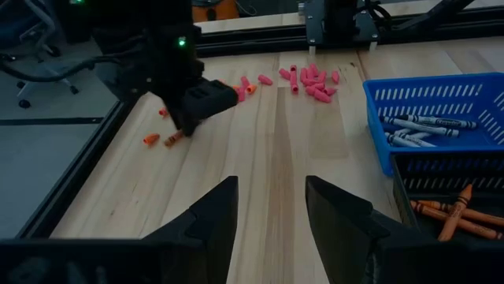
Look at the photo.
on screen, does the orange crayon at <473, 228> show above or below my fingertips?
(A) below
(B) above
(A)
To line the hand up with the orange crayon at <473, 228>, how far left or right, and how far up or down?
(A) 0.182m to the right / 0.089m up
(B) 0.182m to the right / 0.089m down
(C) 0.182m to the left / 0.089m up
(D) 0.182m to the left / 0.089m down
(B)
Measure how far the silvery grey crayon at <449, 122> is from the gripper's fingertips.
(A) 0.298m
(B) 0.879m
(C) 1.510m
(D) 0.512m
(A)
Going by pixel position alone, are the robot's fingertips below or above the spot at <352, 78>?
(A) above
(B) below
(B)
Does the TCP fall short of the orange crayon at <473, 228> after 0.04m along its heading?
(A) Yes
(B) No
(A)
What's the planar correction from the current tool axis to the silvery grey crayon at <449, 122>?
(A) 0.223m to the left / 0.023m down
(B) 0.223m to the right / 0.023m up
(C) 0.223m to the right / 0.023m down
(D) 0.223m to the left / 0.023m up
(C)
